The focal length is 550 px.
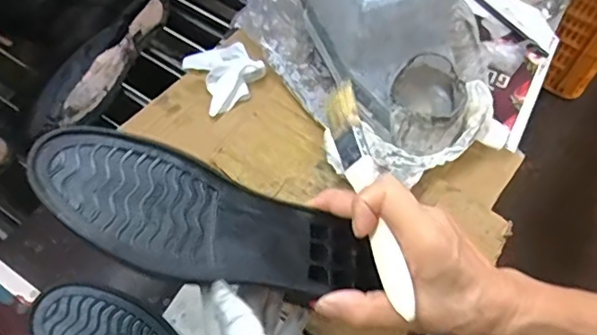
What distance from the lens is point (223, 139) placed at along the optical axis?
0.52 m

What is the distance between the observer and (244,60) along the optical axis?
0.54 m

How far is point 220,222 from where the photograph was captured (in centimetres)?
34.5

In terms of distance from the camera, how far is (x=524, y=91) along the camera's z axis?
22.82 inches

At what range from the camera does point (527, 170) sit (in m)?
1.40

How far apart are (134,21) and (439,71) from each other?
1.103 ft

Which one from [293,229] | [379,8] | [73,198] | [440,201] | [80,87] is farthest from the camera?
[80,87]

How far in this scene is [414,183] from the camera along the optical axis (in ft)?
1.55

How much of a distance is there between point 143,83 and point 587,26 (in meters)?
1.09

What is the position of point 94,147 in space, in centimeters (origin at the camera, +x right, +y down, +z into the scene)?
(-12.7, -1.3, 34.1)

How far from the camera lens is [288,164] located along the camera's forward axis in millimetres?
504

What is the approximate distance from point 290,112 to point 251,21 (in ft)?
0.35

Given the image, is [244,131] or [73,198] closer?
[73,198]

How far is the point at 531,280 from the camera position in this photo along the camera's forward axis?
359 mm

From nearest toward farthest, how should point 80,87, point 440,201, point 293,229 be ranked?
point 293,229 < point 440,201 < point 80,87

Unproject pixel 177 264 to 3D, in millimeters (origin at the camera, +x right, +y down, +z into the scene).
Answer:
(-71, 57, 324)

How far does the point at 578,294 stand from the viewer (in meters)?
0.36

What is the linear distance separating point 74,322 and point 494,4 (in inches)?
21.83

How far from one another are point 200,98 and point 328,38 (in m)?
0.14

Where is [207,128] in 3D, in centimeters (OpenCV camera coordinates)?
(-8.7, -3.7, 52.7)

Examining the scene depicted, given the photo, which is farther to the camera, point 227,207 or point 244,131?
point 244,131

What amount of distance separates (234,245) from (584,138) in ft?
4.82

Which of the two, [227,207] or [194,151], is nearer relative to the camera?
[227,207]
